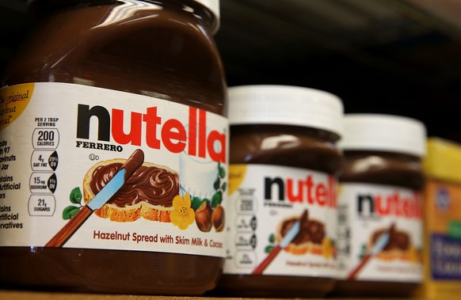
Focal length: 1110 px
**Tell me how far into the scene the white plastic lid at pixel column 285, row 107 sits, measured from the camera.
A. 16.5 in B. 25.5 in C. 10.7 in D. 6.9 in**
B. 25.5 in

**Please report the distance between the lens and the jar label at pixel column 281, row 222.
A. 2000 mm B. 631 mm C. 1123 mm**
B. 631 mm

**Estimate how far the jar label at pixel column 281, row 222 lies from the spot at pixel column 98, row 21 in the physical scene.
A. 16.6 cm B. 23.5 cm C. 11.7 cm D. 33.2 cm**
A. 16.6 cm

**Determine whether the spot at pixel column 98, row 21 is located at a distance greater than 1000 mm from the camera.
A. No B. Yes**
A. No

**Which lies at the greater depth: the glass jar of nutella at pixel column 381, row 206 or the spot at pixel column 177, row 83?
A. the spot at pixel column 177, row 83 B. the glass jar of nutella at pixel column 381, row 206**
B. the glass jar of nutella at pixel column 381, row 206

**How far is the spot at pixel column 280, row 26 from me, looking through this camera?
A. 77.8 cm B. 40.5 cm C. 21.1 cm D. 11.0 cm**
A. 77.8 cm

